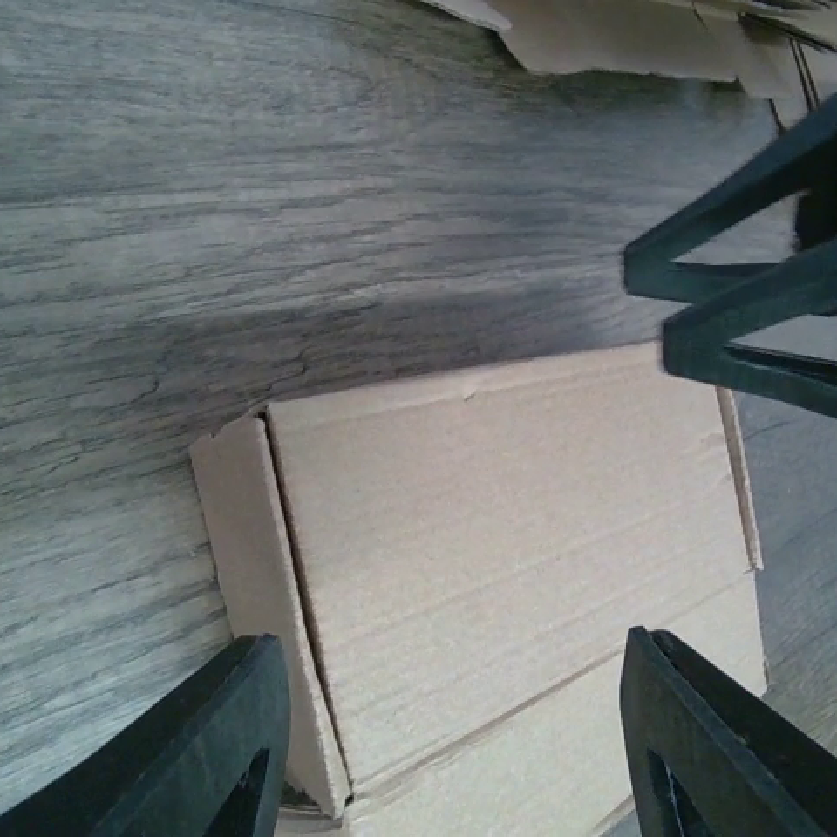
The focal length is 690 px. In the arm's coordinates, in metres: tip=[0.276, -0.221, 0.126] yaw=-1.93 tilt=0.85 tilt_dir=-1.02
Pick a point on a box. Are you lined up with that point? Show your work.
Box: at (450, 541)
Where the gripper would land, going straight down: (236, 625)
Error right in the image ≈ 0.044 m
Error up in the image ≈ 0.021 m
Image right, in the arm's axes = (cos(yaw), sin(yaw)) = (cos(-1.93), sin(-1.93)) = (-0.352, -0.936)
Image up, in the arm's axes = (-sin(yaw), cos(yaw)) = (0.936, -0.352)
Move = error right × image right + error up × image up = 0.044 × (-0.352, -0.936) + 0.021 × (0.936, -0.352) = (0.004, -0.049) m
New position = tip + move = (0.276, -0.221) + (0.004, -0.049) = (0.280, -0.270) m
Distance to move = √(0.004² + (-0.049)²) = 0.049 m
Lined up (within 0.02 m)? 0.049 ≥ 0.02, so no
